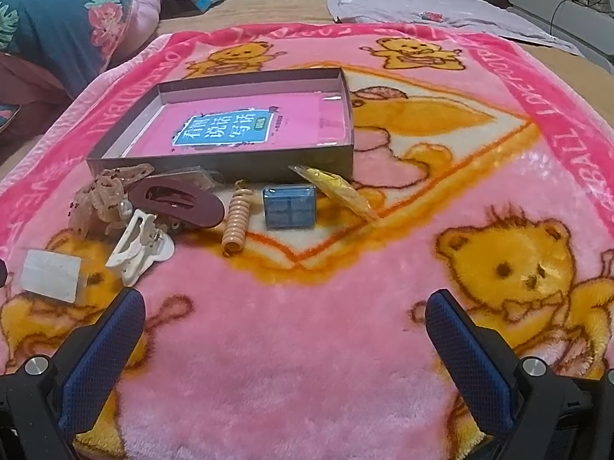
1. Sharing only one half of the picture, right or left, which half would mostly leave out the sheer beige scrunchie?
right
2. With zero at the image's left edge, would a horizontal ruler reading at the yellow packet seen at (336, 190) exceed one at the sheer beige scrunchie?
yes
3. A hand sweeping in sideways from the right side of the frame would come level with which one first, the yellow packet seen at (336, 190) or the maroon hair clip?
the yellow packet
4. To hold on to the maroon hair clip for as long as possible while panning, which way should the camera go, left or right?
left
